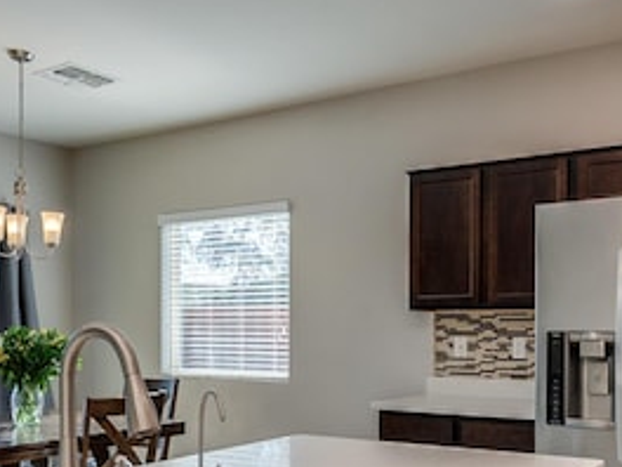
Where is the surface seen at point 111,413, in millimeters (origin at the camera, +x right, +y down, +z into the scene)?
(-910, 841, 3502)

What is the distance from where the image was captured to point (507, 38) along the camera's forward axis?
388 centimetres

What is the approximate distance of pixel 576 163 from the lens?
11.7 feet

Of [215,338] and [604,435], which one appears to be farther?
[215,338]

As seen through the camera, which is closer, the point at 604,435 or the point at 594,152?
the point at 604,435

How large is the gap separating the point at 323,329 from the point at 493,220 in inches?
58.2

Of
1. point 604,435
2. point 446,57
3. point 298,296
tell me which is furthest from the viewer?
point 298,296

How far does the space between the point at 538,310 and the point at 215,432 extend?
9.71 feet

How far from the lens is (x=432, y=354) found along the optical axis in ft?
14.1

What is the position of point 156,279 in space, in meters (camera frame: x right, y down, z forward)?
(-1.15, 0.37, 5.82)

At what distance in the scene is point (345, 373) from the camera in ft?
15.4

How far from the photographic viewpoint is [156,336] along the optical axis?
5768 millimetres

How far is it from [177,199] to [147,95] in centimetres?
100

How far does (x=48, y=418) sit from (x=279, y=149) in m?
2.23

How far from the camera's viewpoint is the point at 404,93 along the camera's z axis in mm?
4629

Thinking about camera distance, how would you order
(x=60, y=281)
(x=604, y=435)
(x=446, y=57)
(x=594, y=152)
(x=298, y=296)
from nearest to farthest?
1. (x=604, y=435)
2. (x=594, y=152)
3. (x=446, y=57)
4. (x=298, y=296)
5. (x=60, y=281)

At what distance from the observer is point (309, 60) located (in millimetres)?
4262

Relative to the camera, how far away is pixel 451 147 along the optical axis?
4.38m

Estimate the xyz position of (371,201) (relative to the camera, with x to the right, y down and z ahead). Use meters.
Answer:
(0.38, -0.18, 4.70)

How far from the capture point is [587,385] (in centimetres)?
297

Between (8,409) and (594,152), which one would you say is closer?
(594,152)

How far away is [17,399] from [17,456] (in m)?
0.63

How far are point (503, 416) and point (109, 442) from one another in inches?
76.3
